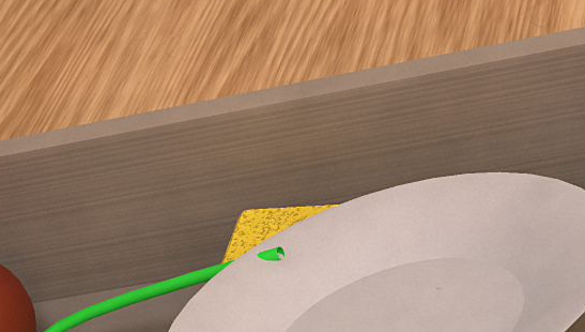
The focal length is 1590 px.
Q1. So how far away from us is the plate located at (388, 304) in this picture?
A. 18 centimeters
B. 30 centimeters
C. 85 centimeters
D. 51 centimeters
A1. D. 51 centimeters

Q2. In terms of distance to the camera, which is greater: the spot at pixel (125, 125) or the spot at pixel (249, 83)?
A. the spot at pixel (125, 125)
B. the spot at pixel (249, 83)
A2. B. the spot at pixel (249, 83)

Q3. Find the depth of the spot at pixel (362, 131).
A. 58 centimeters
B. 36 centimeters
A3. A. 58 centimeters

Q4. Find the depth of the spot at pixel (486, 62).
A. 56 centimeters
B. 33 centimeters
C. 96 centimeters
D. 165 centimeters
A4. A. 56 centimeters

